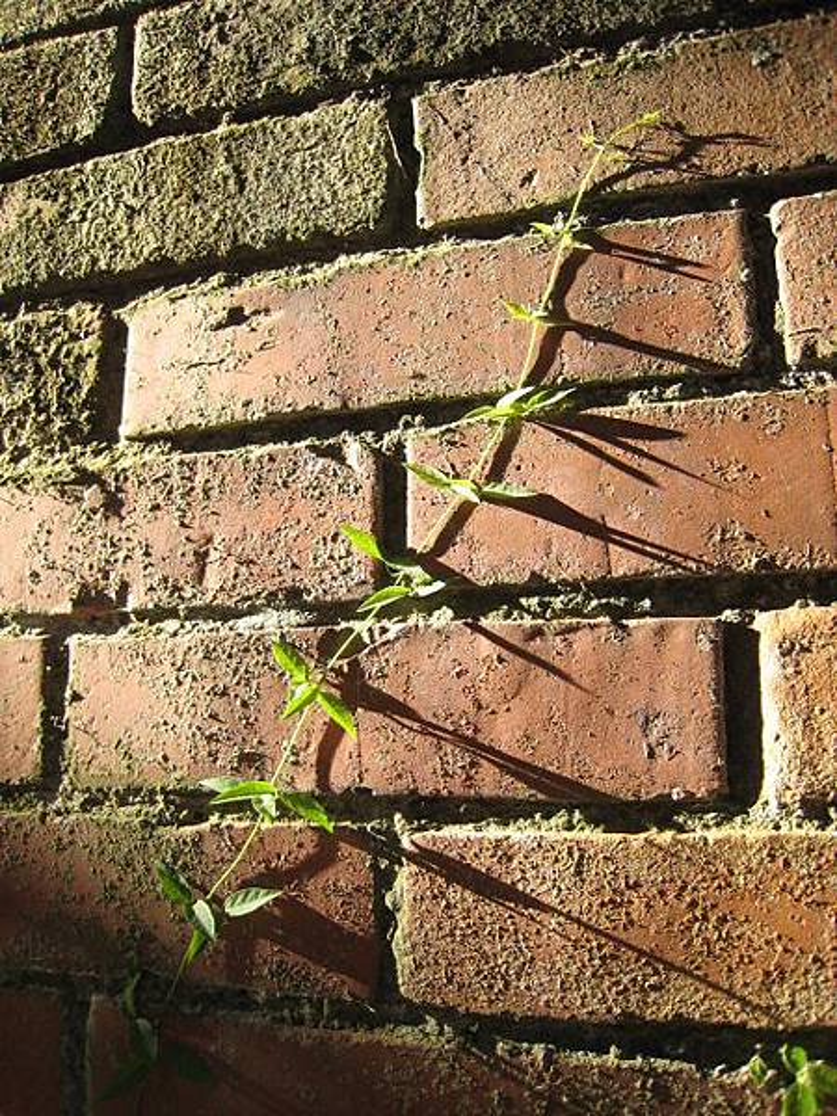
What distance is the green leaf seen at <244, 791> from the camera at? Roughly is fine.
52 cm.
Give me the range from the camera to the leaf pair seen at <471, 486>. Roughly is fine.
52 cm.
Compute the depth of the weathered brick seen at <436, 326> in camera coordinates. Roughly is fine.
54 cm.
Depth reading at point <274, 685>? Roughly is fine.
53 cm.
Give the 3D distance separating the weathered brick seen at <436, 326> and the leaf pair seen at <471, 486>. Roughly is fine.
6 cm.
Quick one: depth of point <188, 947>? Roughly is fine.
53 cm.
